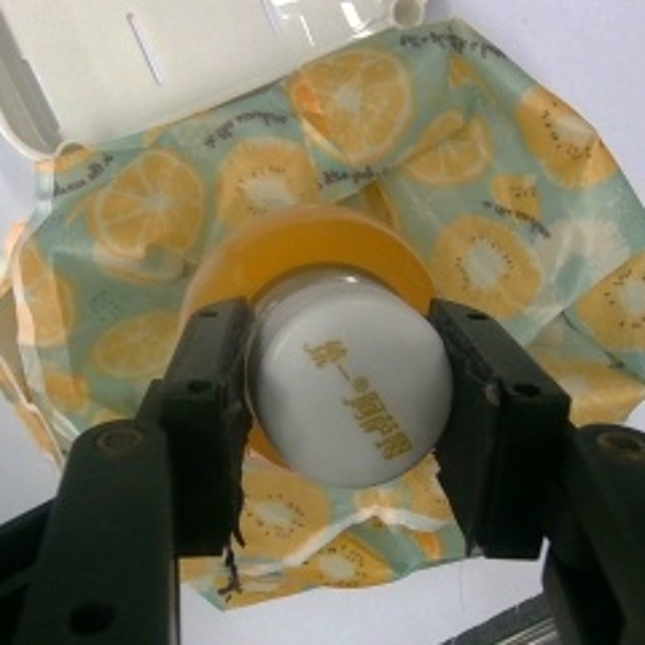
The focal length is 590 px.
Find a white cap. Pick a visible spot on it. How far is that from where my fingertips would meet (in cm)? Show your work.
Where the fingertips would meet: at (324, 367), depth ~ 11.2 cm
White cap: at (348, 377), depth ~ 8.8 cm
Forward = object depth - fingertip depth = 8.8 - 11.2 = -2.4 cm
Right of the fingertips ~ 0.2 cm
Down from the fingertips ~ 0.0 cm
Distance = sqrt(forward**2 + right**2 + down**2) = sqrt((-2.4)**2 + 0.2**2 + 0.0**2) = 2.4 cm
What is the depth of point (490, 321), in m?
0.099
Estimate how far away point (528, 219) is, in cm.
24.4
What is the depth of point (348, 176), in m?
0.242
